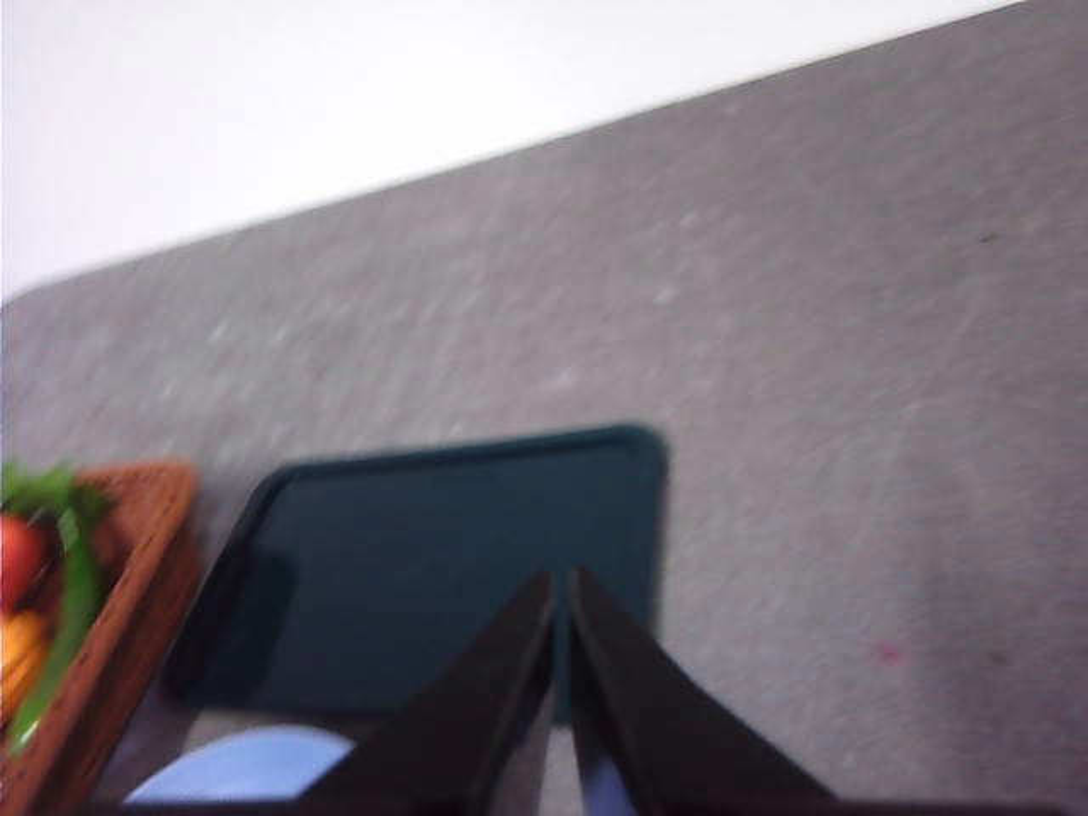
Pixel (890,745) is 0 mm above the table.
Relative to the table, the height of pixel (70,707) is 58 mm.
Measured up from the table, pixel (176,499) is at 59 mm.
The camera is 304 mm above the table.
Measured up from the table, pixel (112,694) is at 26 mm.
